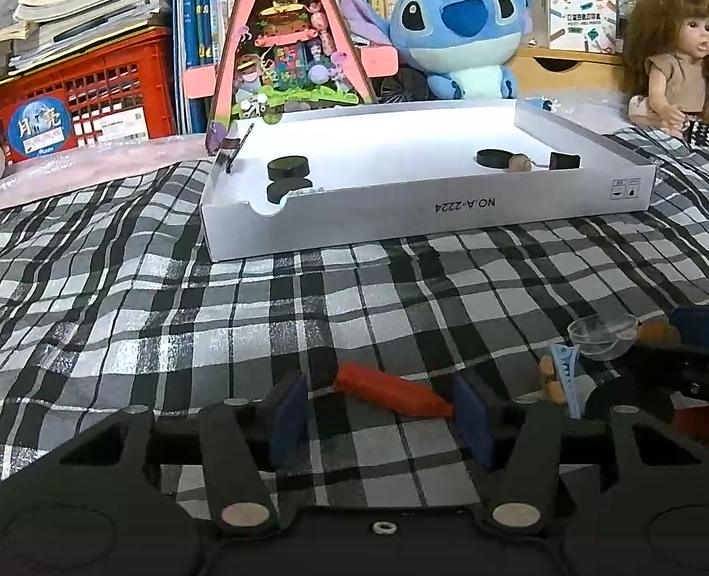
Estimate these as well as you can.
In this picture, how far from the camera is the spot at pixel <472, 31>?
391 millimetres
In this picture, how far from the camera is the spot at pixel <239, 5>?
357 millimetres
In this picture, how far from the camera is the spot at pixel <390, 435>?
151 millimetres
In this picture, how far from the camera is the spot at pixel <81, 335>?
198 millimetres
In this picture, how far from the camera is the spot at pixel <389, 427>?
154 millimetres
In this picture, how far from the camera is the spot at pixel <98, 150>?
461 millimetres
